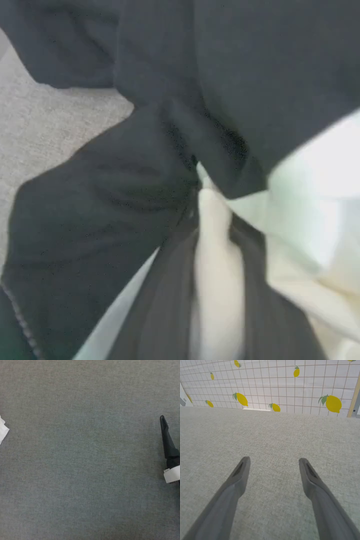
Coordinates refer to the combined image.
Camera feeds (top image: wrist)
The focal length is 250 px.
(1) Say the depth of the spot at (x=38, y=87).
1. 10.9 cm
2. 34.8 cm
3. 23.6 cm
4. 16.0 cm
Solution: 4
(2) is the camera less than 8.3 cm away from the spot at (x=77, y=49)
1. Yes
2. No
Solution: 2
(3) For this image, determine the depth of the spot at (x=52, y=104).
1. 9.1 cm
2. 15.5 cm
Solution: 2
